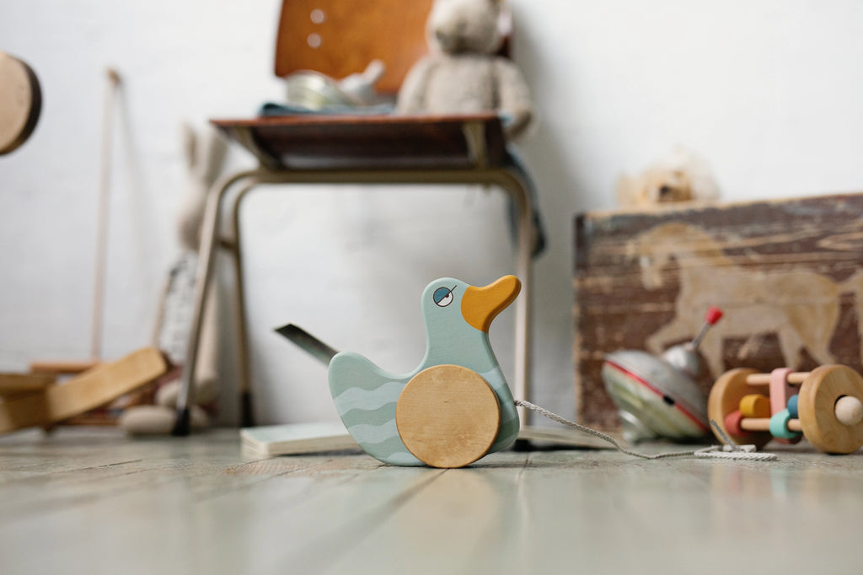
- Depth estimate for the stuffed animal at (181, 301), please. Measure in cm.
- 155.4 cm
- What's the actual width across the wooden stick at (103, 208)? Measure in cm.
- 1.2 cm
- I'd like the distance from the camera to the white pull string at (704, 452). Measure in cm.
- 91.5 cm
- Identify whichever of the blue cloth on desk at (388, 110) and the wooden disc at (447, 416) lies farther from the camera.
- the blue cloth on desk
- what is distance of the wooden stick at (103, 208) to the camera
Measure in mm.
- 1660 mm
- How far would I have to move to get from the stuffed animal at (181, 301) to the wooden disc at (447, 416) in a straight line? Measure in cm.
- 84.3 cm
